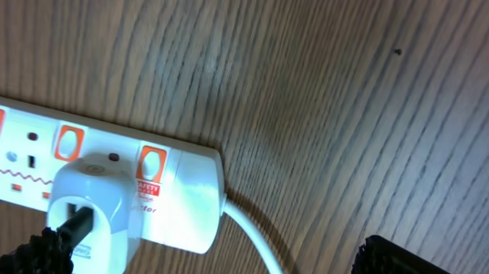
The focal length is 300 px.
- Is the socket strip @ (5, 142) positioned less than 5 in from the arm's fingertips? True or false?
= False.
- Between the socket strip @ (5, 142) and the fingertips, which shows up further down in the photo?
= The fingertips.
